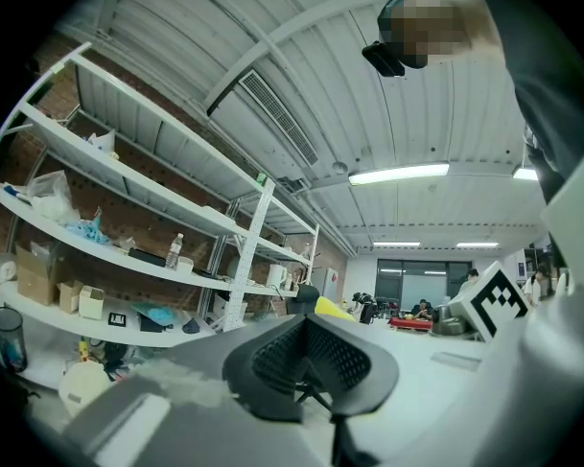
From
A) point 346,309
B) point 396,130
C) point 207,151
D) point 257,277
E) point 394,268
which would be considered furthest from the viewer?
point 394,268

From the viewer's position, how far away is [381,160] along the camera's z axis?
160.9 centimetres

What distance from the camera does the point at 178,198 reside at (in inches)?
27.52

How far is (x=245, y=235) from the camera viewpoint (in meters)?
1.066

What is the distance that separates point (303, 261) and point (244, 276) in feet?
2.609

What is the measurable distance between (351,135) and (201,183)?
5.648 feet

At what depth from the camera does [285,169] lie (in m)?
1.836

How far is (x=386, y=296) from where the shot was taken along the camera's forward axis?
3823mm

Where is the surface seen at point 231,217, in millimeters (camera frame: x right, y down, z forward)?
(-672, -184, 1551)

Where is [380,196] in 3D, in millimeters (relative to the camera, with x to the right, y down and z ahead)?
(1526, -666, 2236)

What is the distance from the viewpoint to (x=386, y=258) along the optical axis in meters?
4.305

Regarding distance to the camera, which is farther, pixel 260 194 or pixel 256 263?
pixel 256 263

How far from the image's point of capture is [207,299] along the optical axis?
4.136ft

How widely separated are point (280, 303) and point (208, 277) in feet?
5.056

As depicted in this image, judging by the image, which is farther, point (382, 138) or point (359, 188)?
point (359, 188)

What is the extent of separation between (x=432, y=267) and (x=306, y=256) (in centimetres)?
461.4

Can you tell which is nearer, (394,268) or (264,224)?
(264,224)

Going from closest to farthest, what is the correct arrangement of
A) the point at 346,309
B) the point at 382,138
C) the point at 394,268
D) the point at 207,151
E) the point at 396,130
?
1. the point at 207,151
2. the point at 396,130
3. the point at 382,138
4. the point at 346,309
5. the point at 394,268

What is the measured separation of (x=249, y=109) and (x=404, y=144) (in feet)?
5.678

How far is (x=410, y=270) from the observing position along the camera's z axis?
374.9 cm

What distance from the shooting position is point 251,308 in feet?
5.779

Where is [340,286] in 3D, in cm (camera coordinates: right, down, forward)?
(158.6, 172.0, 437.6)

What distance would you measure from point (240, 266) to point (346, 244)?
3251mm
